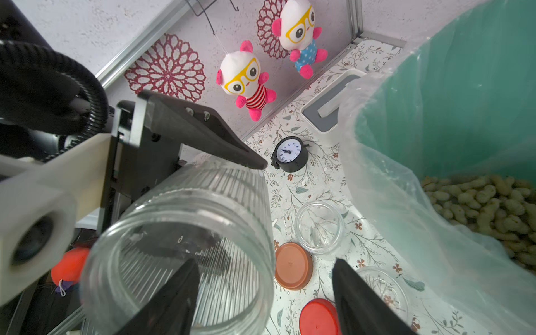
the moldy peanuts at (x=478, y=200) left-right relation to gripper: right
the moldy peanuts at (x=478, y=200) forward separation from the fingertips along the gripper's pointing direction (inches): 6.0
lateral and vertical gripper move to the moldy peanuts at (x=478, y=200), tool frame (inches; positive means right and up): 11.7, -2.8
